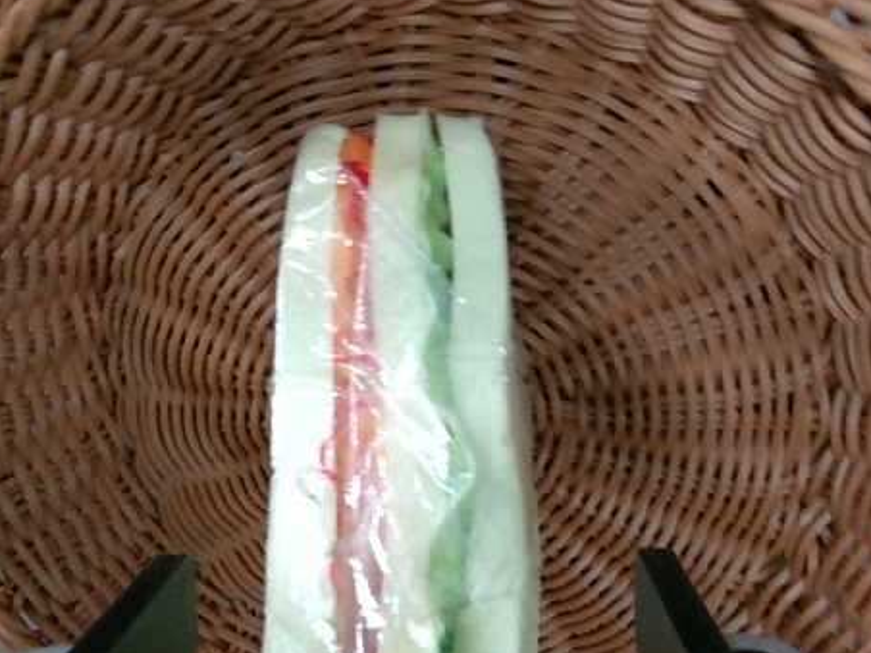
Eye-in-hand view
(1) In the image, going from the sandwich to the reddish-brown woven basket at (771,259), is the direction up or down?
Solution: up
(2) Which way — left or right — should the gripper slide to avoid the reddish-brown woven basket at (771,259)?
Solution: left
(3) Which horizontal direction in the frame leads the reddish-brown woven basket at (771,259) to the sandwich?
Solution: left
